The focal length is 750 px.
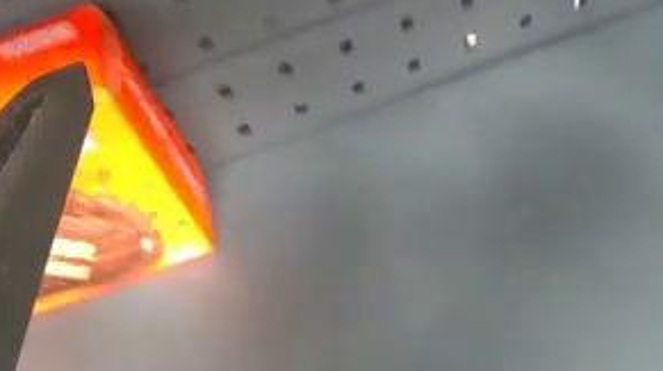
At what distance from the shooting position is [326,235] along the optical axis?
28.9 centimetres

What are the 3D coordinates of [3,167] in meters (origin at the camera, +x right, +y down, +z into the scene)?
(-0.044, -0.002, 0.100)

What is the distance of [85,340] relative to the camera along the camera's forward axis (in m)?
0.28

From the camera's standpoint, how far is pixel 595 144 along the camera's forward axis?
11.36 inches

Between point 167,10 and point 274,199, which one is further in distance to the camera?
point 274,199

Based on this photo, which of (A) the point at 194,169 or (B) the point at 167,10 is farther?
(A) the point at 194,169

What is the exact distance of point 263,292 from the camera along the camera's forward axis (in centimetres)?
28.0

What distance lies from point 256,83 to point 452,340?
11.8 cm

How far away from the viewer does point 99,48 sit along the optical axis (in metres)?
0.22

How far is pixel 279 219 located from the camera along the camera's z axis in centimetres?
29.6

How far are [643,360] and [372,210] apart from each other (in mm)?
107

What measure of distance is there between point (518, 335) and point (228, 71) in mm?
138

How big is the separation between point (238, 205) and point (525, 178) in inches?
4.44

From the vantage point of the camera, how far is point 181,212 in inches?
10.40

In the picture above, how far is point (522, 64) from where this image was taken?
31.6cm

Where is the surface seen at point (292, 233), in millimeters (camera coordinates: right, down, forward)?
(-14, 18, 292)

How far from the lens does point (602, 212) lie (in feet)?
0.90

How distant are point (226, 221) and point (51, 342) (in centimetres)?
8.0

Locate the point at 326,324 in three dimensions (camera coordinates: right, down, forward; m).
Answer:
(-0.001, 0.049, 0.269)

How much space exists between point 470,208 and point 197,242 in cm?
10.3

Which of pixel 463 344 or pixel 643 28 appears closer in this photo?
pixel 463 344
